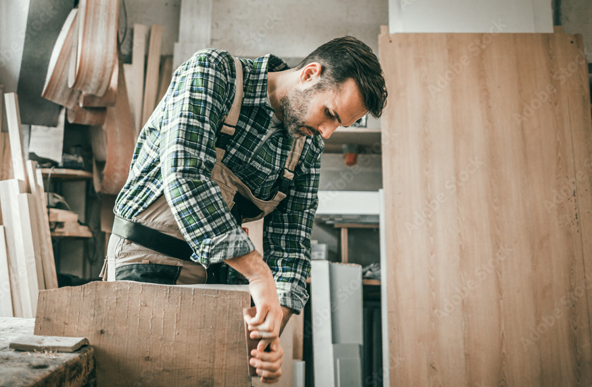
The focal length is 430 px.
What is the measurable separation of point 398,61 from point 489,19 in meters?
0.67

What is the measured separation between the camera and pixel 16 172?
92.9 inches

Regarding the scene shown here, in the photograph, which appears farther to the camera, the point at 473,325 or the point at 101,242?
the point at 101,242

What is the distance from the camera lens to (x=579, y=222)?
7.62ft

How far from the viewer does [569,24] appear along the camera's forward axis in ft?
10.3

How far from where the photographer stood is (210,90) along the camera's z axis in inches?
40.0

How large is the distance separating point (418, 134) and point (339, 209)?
2.11 feet

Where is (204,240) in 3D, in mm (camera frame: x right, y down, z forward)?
(-197, 102, 912)

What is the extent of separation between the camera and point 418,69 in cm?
245

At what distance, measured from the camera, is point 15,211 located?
228cm

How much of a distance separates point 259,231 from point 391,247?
29.3 inches

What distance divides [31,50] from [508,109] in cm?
288

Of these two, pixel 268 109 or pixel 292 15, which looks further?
pixel 292 15

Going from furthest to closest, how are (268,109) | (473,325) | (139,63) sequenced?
(139,63) > (473,325) > (268,109)

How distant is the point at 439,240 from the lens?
231 cm

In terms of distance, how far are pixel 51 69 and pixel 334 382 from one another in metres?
2.44

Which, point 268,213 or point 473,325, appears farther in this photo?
point 473,325

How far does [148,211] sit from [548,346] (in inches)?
83.4

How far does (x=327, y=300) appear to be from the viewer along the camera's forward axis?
8.12 ft

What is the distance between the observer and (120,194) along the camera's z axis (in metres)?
1.20

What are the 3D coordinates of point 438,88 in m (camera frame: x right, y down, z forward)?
(0.81, -0.60, 2.44)

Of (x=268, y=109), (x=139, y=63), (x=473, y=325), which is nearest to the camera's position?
(x=268, y=109)

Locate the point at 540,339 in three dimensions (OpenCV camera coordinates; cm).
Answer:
(124, 74, 222)
